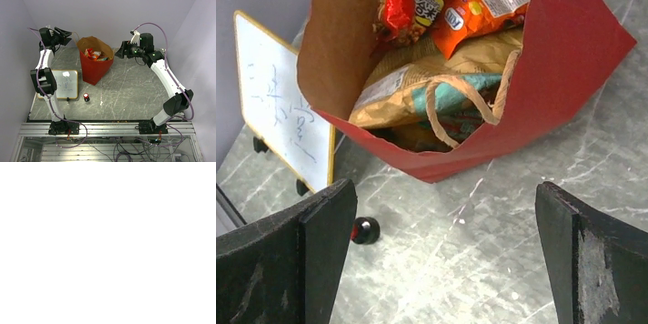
Question: Tell me the distance from the camera to the orange packet at <479, 4>. I need it in mm. No need to be exact. Return JSON.
Answer: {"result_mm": 356}

Question: Figure out the depth difference between point <614, 165> and the closer big tan-orange bag at <400, 96>
I need it in mm. No need to be exact. Return JSON.
Answer: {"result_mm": 93}

Question: Depth check: is the teal pack at <457, 100> in front of point <392, 39> from the camera's point of view? Return JSON.
Answer: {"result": true}

Question: Tell me the distance from the viewpoint to point <448, 323>. I need it in mm. No need to be exact. Return JSON.
Answer: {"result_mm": 465}

Question: Would you say point <223, 47> or point <630, 245> is farther from the camera? Return JSON.
Answer: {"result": "point <223, 47>"}

